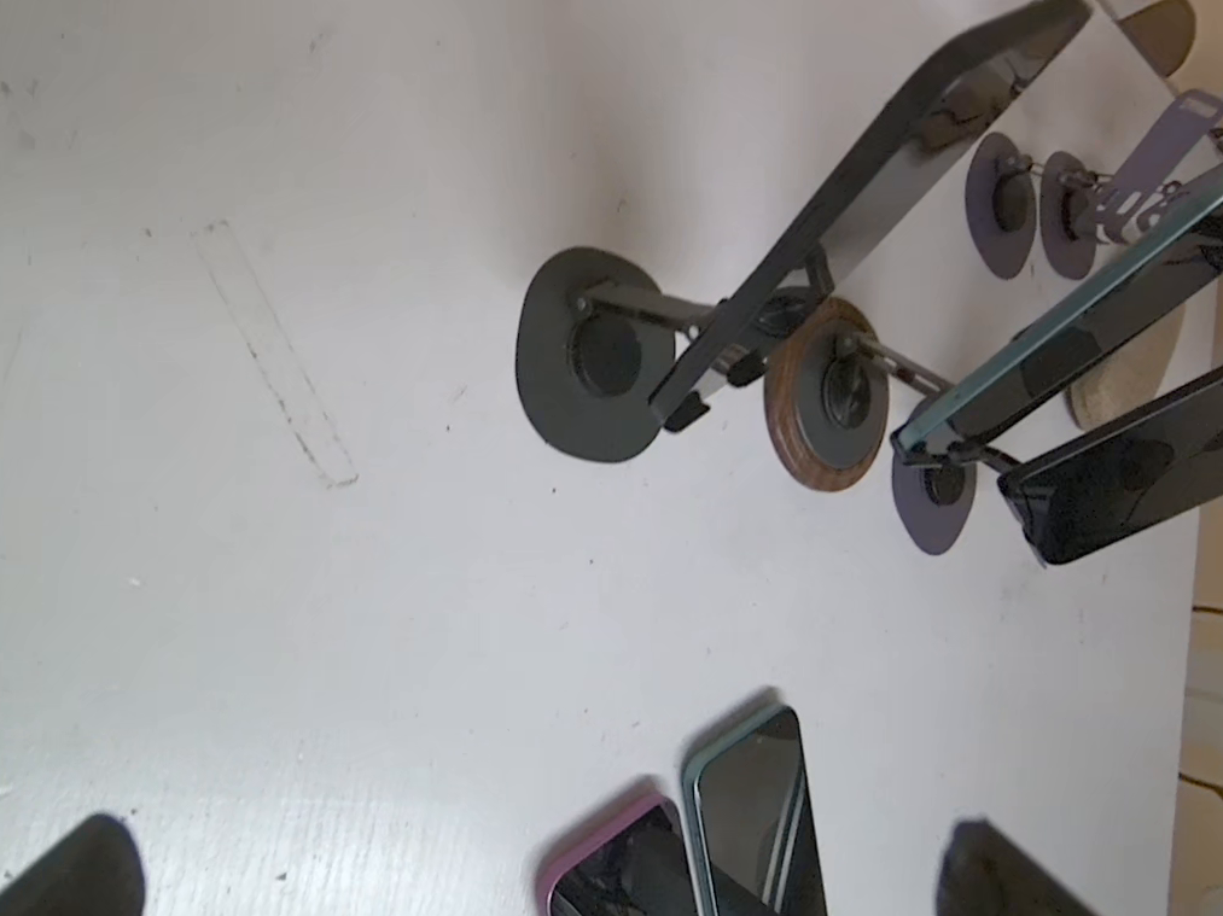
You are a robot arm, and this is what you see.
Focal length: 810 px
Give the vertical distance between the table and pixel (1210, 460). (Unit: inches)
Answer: 4.7 inches
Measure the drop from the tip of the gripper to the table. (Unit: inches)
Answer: 7.3 inches
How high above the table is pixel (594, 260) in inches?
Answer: 0.0 inches
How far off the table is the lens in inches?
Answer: 10.4 inches
